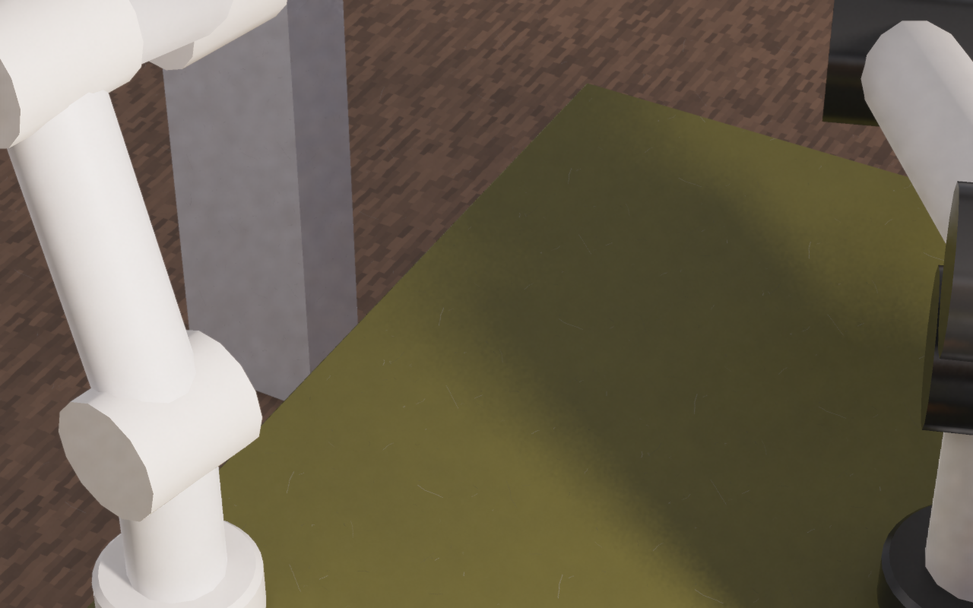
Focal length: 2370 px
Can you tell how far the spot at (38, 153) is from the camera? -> approx. 1.19 m
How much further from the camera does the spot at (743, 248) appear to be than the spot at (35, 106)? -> approx. 0.50 m
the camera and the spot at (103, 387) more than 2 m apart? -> no
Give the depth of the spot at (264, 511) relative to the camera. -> approx. 1.44 m
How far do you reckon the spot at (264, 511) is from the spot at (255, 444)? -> approx. 0.06 m
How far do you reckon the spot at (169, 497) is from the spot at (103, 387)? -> approx. 0.07 m
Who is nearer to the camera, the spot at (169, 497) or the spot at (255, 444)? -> the spot at (169, 497)
